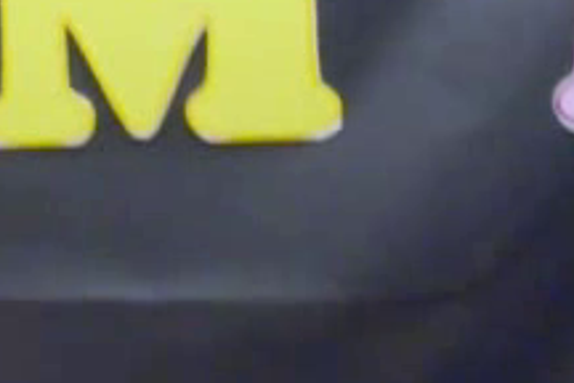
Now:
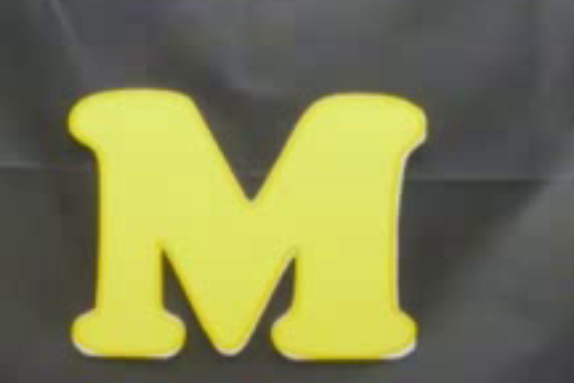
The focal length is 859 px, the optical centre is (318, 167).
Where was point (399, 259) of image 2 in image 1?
[319, 27]
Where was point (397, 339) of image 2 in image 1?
[320, 116]
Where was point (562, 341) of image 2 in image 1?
[502, 119]
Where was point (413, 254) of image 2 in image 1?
[333, 22]
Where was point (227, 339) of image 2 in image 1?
[139, 121]
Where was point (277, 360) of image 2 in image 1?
[193, 143]
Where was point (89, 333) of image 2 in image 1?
out of view
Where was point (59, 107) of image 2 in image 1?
out of view
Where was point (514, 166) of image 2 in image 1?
out of view
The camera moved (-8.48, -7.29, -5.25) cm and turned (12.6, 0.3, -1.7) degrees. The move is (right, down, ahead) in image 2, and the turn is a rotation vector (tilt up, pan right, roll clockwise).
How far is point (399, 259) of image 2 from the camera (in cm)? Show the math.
Match in image 1: (319, 27)
Lens distortion: too large to triangulate
Depth ≈ 85.0 cm
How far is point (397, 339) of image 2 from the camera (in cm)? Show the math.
Match in image 1: (320, 116)
Lens distortion: too large to triangulate
Depth ≈ 84.1 cm
